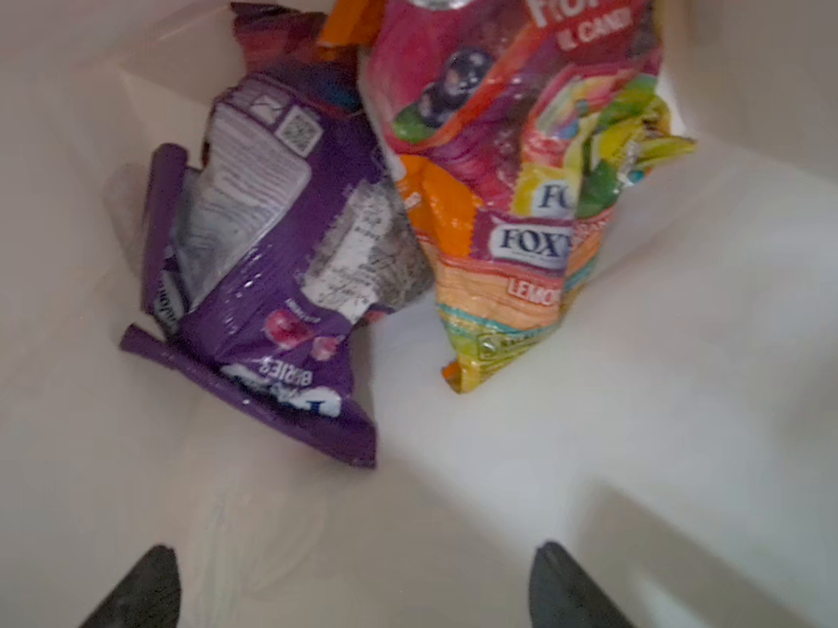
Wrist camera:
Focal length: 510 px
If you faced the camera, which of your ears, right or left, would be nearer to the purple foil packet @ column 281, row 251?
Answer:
right
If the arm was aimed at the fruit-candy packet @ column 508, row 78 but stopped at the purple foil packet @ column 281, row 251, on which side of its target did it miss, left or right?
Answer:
left
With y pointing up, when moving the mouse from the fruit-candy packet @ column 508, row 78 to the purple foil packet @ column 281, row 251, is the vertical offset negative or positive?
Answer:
negative
